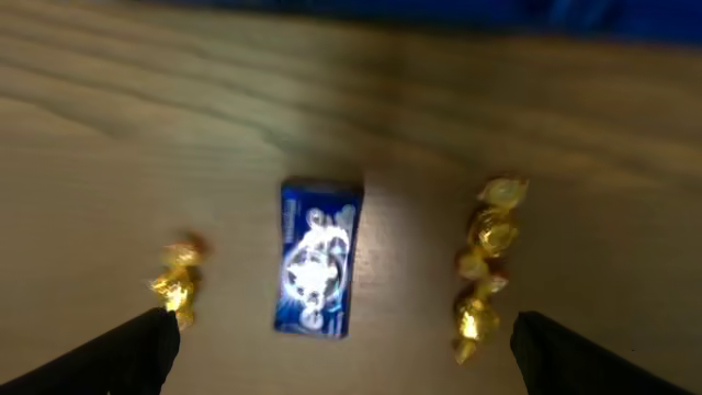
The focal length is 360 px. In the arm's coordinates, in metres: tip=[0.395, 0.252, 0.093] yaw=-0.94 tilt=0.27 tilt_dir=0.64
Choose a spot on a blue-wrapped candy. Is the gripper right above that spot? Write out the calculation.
Blue-wrapped candy: at (318, 272)
Going straight down, the gripper lands at: (352, 230)
Error right in the image: about -0.016 m
Error up in the image: about -0.020 m
Image right, in the arm's axes = (cos(yaw), sin(yaw)) = (cos(-0.94), sin(-0.94)) = (0.590, -0.808)
Image up, in the arm's axes = (-sin(yaw), cos(yaw)) = (0.808, 0.590)
Move = error right * image right + error up * image up = -0.016 * (0.590, -0.808) + (-0.020) * (0.808, 0.590) = (-0.026, 0.001) m
Target = tip + move = (0.395, 0.252) + (-0.026, 0.001) = (0.369, 0.253) m
Distance to move = sqrt((-0.026)^2 + 0.001^2) = 0.026 m
Lined up (within 0.02 m)? 0.026 >= 0.02, so no
